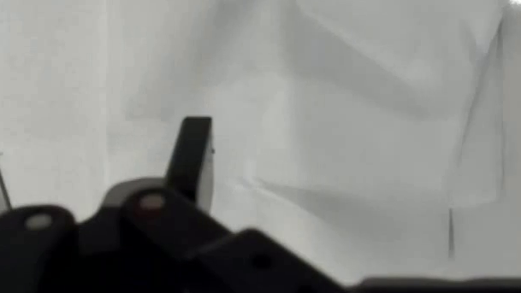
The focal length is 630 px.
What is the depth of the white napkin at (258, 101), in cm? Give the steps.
True size ≈ 13.2 cm
Endpoints: (108, 97), (499, 108)
Apparent size = √((499 - 108)² + (108 - 97)²) = 391 px
Distance = focal length × true size / apparent size = 630 × 13.2 / 391 = 21.3 cm
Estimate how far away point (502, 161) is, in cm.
22.3
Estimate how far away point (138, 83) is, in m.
0.201
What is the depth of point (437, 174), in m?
0.222
